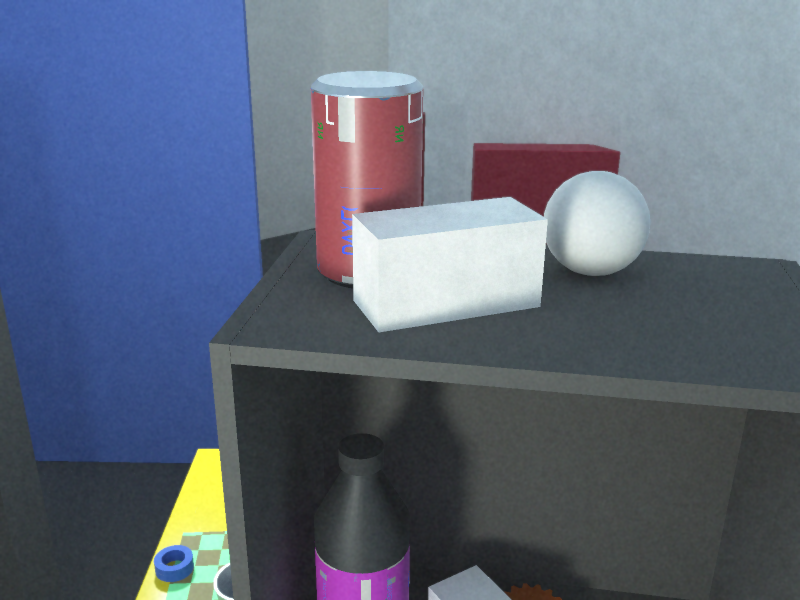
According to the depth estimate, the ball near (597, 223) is 0.496 m from the camera.
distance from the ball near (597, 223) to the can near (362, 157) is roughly 0.145 m
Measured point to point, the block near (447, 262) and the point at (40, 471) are 2.673 m apart.
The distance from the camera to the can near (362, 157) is 0.476 m.
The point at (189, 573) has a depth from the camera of 1.147 m.
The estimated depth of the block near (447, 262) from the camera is 0.458 m.
